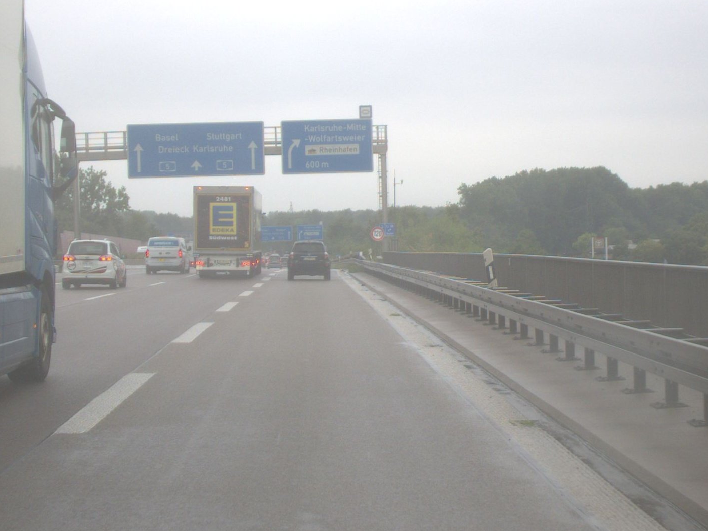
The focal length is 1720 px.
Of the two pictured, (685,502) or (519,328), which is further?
(519,328)

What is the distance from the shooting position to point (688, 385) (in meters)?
13.7

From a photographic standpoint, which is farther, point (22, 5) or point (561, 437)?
point (22, 5)

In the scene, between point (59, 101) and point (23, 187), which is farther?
point (59, 101)

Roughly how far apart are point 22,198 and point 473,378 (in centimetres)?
487

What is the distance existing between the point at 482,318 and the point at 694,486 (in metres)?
17.9

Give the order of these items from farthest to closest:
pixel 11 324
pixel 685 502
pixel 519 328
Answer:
pixel 519 328, pixel 11 324, pixel 685 502

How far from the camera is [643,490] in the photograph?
9.85 m

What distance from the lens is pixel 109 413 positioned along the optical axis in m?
14.0

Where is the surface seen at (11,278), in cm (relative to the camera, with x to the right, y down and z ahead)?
(-329, 12, 1646)

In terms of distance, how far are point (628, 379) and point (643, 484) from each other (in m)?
5.75

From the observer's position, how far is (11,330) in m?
15.2

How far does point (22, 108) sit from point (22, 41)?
0.65m

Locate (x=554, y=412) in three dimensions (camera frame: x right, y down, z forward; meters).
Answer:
(1.65, 1.20, 14.14)

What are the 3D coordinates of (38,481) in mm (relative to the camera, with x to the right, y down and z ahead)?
(-1877, 1274, 10192)

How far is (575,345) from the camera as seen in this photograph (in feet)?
66.1

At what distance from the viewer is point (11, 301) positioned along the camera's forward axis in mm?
15186

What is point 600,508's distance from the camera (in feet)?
30.4

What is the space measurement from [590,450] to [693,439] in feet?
2.45

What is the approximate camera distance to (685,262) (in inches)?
701

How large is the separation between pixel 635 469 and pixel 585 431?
1822 mm

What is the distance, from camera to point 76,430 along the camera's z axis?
42.1ft

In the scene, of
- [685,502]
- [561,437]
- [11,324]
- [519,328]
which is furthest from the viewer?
[519,328]
